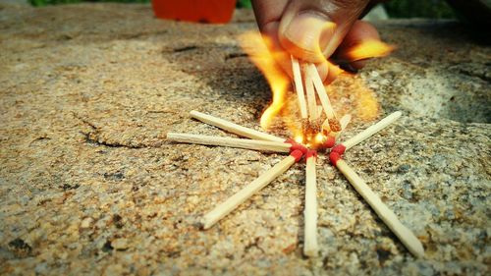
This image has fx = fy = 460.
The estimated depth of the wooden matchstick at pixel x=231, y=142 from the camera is 151 mm.
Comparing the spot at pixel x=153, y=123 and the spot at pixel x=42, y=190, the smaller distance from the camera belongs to the spot at pixel x=42, y=190.
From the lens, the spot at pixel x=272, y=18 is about 172 mm away.
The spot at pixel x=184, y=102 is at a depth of 185 mm.
